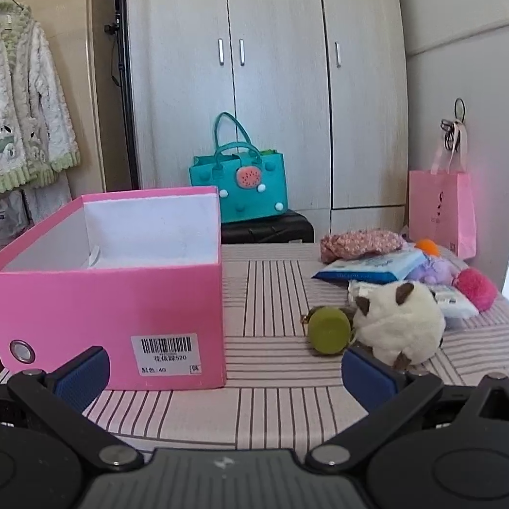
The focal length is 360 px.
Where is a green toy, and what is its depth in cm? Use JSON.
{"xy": [329, 324], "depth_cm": 30.4}
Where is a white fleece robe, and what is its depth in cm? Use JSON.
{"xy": [5, 133], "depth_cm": 86.5}
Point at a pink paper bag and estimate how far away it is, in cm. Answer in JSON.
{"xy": [439, 197], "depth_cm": 98.8}
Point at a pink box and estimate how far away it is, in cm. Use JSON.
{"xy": [121, 271], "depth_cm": 23.6}
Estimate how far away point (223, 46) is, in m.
1.077
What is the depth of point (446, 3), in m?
0.779
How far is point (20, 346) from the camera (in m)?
0.262
